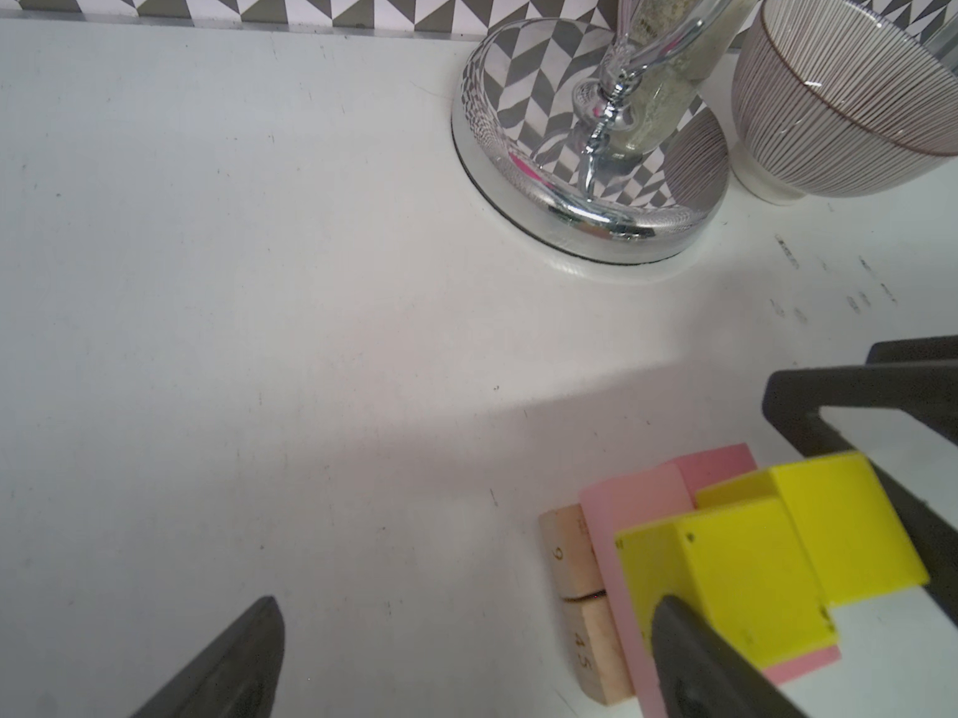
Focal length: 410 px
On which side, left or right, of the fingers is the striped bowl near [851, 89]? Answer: I'd say right.
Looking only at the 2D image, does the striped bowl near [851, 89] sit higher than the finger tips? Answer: Yes.
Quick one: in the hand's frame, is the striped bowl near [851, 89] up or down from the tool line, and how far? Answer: Should be 12 cm up.
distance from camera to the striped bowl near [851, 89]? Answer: 25 cm, roughly.
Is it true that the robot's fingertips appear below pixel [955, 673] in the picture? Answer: No.
